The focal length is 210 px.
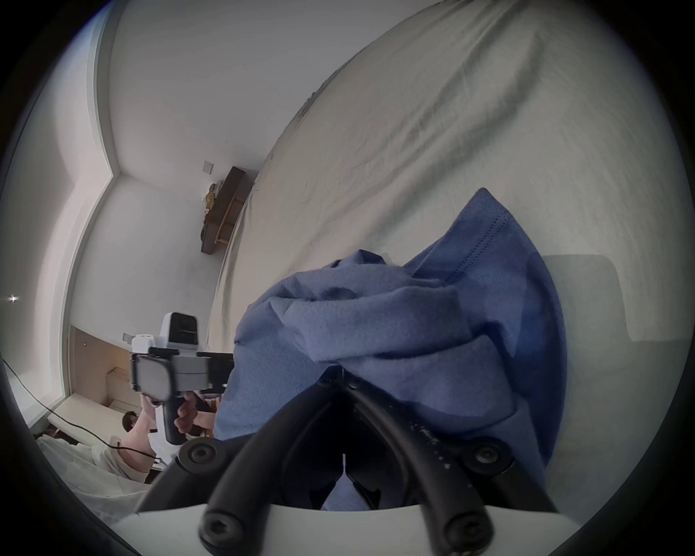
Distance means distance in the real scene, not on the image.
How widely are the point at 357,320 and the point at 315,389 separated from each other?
0.036 m

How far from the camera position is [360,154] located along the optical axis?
205mm

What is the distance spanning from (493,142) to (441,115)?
0.065 metres

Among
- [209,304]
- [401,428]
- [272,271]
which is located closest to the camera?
[401,428]

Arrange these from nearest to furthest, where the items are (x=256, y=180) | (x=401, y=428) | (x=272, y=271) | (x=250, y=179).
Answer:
(x=401, y=428) → (x=272, y=271) → (x=256, y=180) → (x=250, y=179)

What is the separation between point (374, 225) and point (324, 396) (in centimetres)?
12.2

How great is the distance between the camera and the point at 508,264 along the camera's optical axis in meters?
0.081

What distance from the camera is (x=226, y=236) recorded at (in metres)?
1.469

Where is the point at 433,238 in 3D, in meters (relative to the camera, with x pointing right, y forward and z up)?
(0.049, 0.109, 0.023)

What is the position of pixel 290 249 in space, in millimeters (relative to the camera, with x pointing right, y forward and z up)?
(-79, 275, 40)

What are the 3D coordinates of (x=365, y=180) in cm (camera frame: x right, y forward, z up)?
(1.7, 18.1, 9.3)

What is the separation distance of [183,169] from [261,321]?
2.414 meters

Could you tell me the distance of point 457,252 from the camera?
9.9 cm

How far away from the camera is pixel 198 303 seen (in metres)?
1.959

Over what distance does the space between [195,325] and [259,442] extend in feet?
0.745

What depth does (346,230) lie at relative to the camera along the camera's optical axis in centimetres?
18.0

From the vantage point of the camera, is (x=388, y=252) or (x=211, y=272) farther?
(x=211, y=272)

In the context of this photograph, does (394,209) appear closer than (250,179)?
Yes

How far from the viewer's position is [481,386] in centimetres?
6.5

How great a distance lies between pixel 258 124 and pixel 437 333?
169.4cm

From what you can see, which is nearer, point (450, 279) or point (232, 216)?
point (450, 279)

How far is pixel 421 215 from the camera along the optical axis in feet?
0.393

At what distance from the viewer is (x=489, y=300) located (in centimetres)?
8.6
